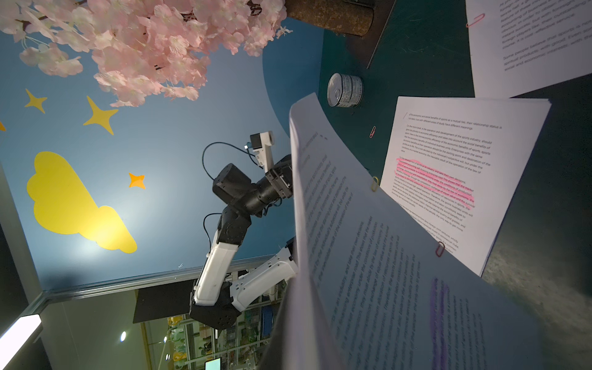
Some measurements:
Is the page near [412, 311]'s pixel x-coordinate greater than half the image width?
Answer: yes
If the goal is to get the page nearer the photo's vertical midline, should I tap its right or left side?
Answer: right
